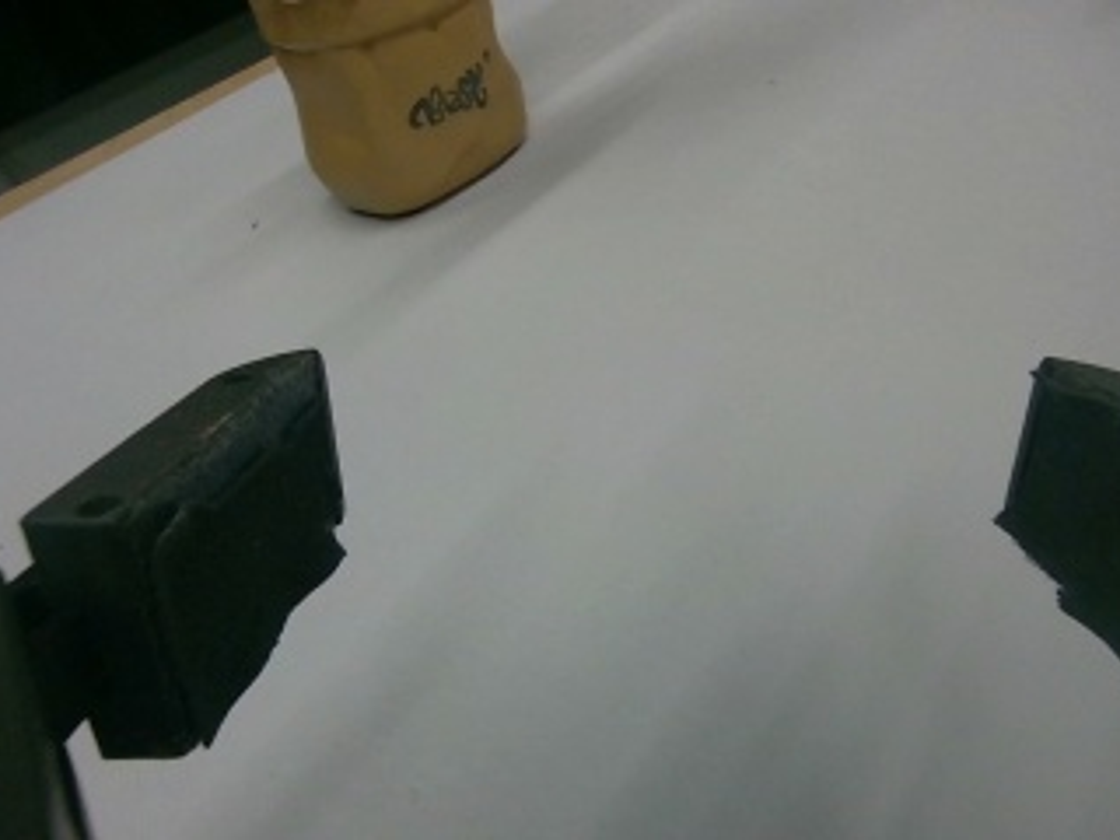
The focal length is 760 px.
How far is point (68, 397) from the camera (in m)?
0.238
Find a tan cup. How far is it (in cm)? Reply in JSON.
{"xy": [400, 75], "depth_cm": 24.5}
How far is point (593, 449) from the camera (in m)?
0.182
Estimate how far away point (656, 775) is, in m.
0.127
